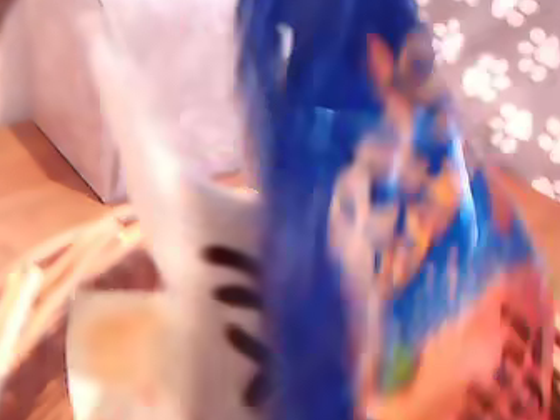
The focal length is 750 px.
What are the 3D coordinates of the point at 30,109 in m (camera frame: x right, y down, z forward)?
(-0.162, -0.065, 0.506)

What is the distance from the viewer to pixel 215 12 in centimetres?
41.7

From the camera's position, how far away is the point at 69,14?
1.341 ft

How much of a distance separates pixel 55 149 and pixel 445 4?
0.28 metres

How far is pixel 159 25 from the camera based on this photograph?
0.40 meters

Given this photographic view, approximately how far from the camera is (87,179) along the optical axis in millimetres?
456

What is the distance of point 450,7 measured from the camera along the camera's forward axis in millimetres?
539

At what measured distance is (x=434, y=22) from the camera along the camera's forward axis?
55.0 cm

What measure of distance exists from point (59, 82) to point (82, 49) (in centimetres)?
5.0

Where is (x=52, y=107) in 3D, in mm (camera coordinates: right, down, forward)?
(-138, -62, 471)

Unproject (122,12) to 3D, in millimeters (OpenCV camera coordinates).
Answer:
(-77, -97, 386)

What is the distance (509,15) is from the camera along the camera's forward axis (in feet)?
1.68

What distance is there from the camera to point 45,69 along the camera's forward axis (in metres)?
0.46

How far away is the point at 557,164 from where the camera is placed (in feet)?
1.64
